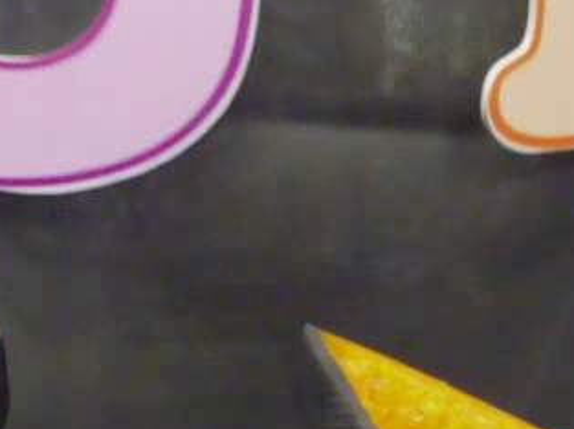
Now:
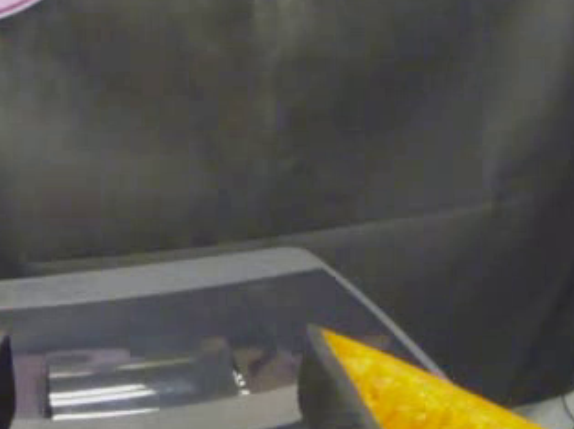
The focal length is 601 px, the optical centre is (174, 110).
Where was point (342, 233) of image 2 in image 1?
hidden
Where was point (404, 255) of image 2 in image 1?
out of view
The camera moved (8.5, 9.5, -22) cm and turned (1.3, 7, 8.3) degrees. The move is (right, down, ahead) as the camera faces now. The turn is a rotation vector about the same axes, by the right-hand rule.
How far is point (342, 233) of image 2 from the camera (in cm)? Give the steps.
In image 1: hidden, so can't triangulate
Depth ≈ 71.5 cm
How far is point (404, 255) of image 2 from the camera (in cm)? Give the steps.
In image 1: out of view, so can't triangulate
Depth ≈ 72.9 cm
